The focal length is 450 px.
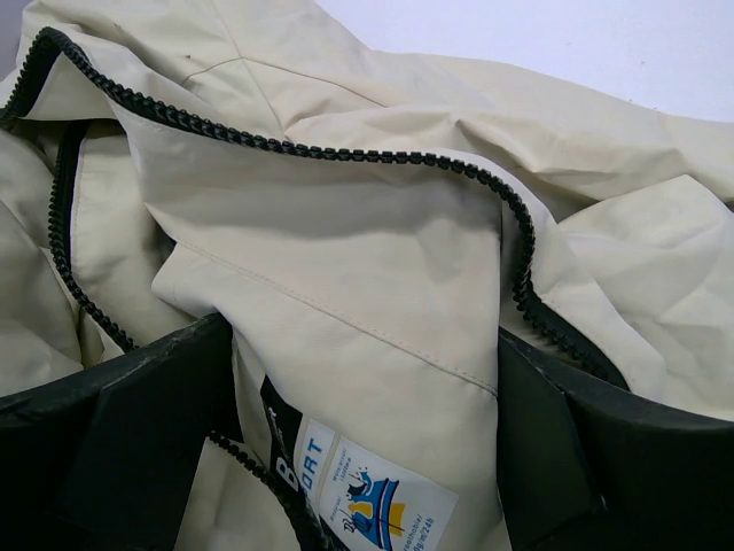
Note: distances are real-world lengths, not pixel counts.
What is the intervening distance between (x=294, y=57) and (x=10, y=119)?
13.0 cm

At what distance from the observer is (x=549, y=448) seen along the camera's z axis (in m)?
0.088

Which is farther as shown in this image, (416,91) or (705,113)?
(705,113)

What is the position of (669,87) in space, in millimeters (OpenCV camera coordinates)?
(203, -129, 300)

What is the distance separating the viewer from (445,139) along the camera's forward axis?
0.191 meters

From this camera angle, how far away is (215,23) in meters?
0.241

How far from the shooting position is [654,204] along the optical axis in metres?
0.176

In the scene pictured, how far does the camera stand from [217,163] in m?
0.136

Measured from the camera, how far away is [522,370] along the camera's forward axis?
0.104 meters

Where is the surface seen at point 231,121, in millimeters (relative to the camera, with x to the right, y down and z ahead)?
(-67, -78, 220)

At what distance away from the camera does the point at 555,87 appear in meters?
0.282

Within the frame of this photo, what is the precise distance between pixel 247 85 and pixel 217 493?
18.6 cm

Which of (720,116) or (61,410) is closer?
(61,410)

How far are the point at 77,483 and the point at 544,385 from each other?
87 millimetres

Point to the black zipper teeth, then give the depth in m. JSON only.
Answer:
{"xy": [345, 153], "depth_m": 0.128}

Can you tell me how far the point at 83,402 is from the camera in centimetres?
7.7

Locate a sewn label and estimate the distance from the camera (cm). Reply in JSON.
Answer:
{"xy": [367, 499], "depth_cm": 11.1}

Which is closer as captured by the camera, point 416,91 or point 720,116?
point 416,91

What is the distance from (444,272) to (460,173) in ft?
0.098
